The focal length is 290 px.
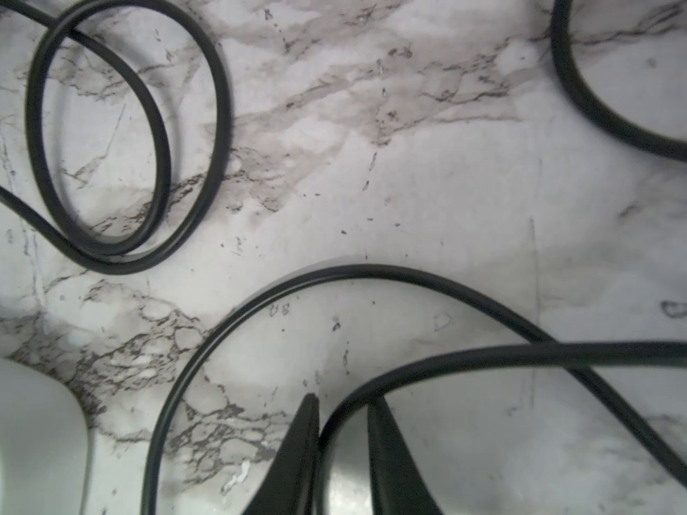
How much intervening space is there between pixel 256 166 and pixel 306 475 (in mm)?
94

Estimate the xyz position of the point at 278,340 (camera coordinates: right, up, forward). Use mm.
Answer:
(-24, -28, 107)

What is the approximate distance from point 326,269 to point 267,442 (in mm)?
63

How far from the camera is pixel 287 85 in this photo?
4.28 inches

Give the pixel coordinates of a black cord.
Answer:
(479, 352)

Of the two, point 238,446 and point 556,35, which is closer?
point 556,35

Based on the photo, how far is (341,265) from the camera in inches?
3.94

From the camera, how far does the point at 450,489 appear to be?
0.093m

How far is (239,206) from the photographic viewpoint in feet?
0.367

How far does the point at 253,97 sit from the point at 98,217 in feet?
0.277

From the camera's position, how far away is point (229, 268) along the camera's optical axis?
112 mm

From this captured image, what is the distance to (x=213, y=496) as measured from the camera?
4.38 inches

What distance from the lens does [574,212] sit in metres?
0.087

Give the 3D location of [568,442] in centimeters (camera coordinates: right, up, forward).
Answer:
(6.7, -5.1, 8.6)

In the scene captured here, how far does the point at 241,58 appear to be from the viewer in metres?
0.113

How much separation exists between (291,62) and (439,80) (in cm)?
5.6

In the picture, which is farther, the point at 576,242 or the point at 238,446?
the point at 238,446
